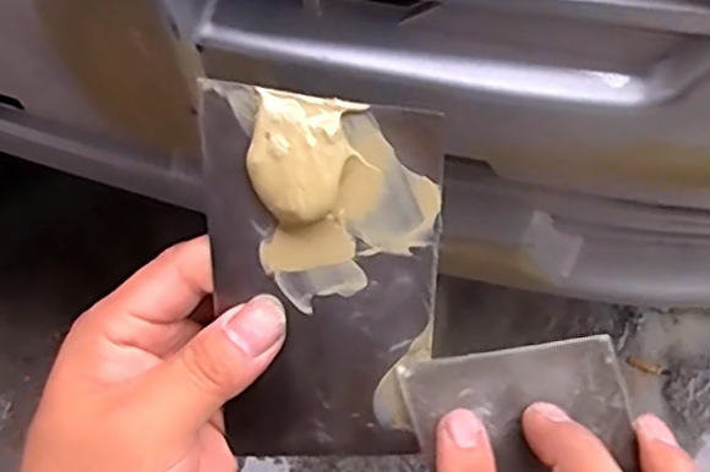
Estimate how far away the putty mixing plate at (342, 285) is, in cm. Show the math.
Opposite edges: (320, 97), (320, 455)
True size ~ 11.9 cm
Size in pixels = 455 - 97 = 358 px
Focal length ~ 760 px
Depth = focal length * true size / size in pixels = 760 * 11.9 / 358 = 25.3 cm
